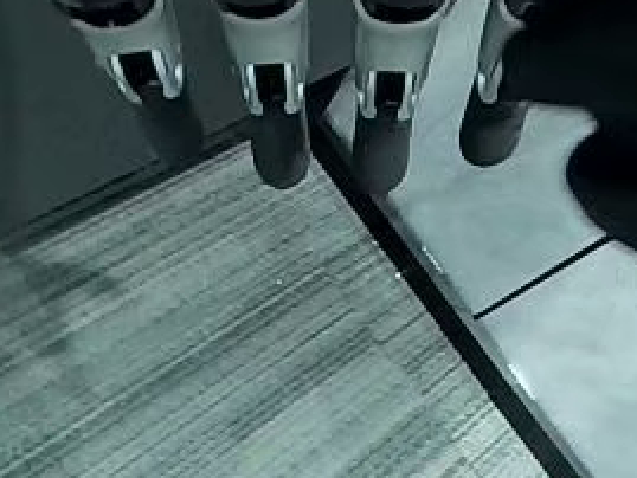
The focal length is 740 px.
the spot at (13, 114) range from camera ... 11 in
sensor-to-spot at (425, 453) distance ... 26 in
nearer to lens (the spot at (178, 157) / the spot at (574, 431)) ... The spot at (178, 157)
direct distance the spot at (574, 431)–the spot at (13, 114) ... 23 in
